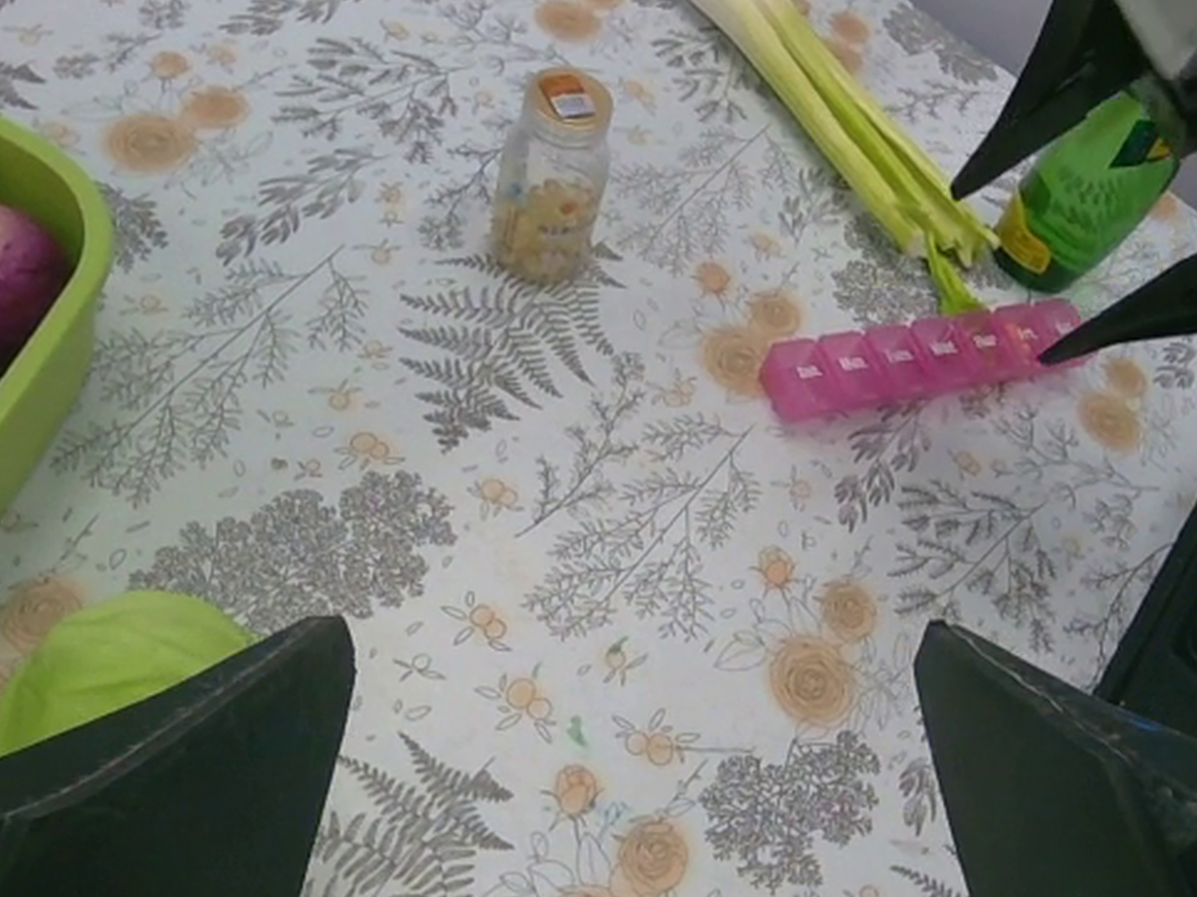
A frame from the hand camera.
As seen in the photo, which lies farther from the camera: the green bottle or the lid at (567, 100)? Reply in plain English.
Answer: Probably the green bottle.
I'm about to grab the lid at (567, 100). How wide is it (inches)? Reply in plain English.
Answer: Roughly 1.5 inches.
